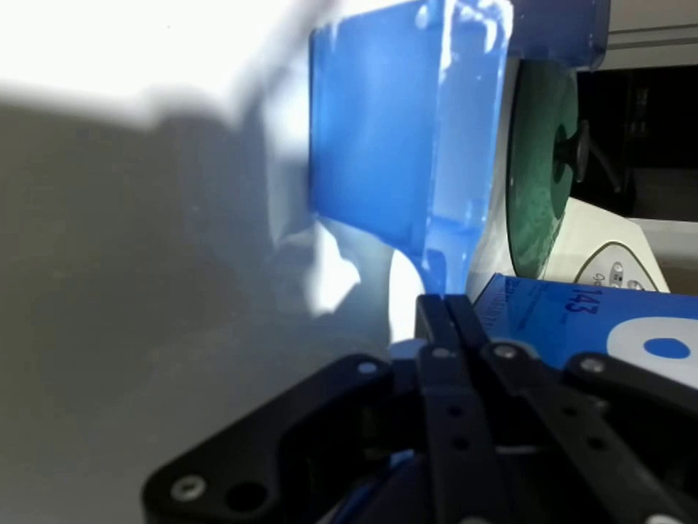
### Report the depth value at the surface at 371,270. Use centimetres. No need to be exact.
~21 centimetres.

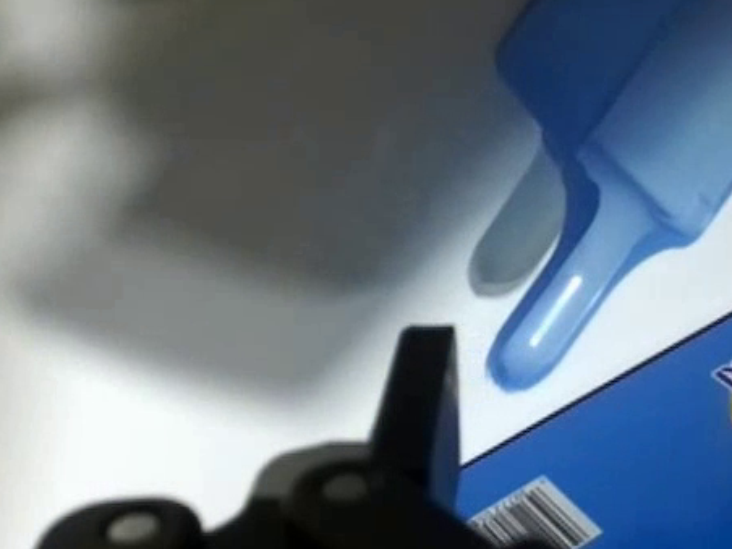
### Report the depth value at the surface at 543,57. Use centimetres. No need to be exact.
~27 centimetres.

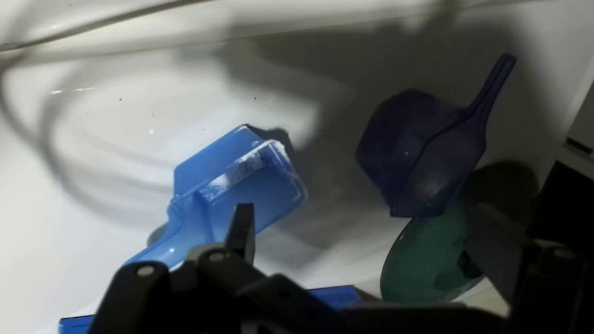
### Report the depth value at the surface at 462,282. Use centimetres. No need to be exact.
~50 centimetres.

